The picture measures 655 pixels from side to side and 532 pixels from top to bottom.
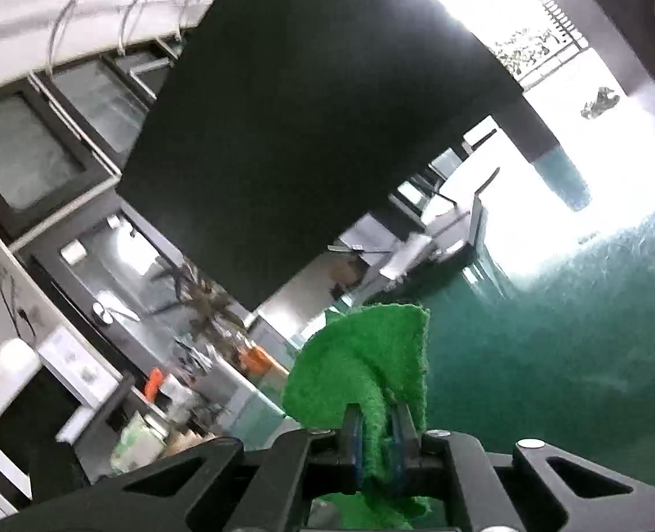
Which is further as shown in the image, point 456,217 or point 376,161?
point 456,217

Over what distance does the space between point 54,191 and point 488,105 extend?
1557 mm

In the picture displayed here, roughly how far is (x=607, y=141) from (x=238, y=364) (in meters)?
0.75

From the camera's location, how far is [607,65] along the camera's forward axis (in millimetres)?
396

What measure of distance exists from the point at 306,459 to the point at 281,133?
47.2cm

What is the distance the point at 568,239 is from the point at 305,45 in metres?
0.33

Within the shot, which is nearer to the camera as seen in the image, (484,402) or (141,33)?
(484,402)

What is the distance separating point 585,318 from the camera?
0.740ft

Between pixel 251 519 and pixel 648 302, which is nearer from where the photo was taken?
pixel 251 519

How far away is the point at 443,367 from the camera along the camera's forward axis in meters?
0.32

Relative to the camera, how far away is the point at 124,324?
4.282 ft

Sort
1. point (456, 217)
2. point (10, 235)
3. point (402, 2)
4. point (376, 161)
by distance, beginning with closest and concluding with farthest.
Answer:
point (402, 2) < point (376, 161) < point (456, 217) < point (10, 235)

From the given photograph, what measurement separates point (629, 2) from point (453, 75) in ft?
0.65

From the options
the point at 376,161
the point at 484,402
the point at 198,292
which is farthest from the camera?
the point at 198,292

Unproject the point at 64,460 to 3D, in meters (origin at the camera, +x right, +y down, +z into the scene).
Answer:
(-0.177, 0.120, 0.222)

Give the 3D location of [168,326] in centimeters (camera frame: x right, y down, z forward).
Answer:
(-57.3, 20.5, 146.4)

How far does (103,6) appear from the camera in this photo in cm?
147.6

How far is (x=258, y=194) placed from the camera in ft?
1.87

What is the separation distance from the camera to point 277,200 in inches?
22.36

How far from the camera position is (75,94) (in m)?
1.72

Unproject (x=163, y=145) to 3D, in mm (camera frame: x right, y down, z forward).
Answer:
(-235, -174, 566)

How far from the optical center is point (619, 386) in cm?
16.7

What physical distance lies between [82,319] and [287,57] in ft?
3.81
